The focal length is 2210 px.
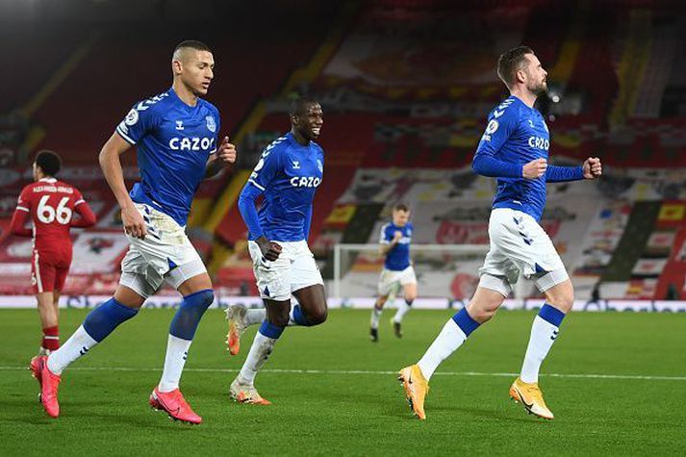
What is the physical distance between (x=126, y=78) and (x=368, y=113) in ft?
27.5

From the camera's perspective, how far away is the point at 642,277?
51469 mm

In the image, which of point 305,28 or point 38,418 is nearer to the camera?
point 38,418

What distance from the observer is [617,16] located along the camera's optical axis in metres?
67.2

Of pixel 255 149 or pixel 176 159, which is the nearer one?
pixel 176 159

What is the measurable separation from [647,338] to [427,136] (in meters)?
31.4

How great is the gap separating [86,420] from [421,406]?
225cm

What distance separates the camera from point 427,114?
64062 millimetres

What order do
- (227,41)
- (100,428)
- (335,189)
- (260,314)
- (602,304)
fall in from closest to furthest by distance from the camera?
(100,428) < (260,314) < (602,304) < (335,189) < (227,41)

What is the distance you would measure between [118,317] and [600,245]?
39.9m

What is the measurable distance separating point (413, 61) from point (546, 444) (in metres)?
55.4

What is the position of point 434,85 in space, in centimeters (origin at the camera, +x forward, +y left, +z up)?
(6575, -272, 427)

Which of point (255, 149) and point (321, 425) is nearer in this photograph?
point (321, 425)

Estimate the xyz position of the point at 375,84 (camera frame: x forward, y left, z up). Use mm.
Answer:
(66562, -987, 4352)

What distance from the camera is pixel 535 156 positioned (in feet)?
49.8

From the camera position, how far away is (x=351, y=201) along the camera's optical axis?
192ft

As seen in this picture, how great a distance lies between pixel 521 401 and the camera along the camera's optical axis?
14.6 metres

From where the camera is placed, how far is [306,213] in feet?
56.7

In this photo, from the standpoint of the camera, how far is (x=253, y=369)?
16.5 meters

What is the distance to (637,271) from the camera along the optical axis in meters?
51.7

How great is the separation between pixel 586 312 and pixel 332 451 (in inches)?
1391

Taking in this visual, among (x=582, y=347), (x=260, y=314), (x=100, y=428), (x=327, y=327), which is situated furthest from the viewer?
(x=327, y=327)

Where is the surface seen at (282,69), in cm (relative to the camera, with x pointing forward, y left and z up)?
(6819, 187, 490)
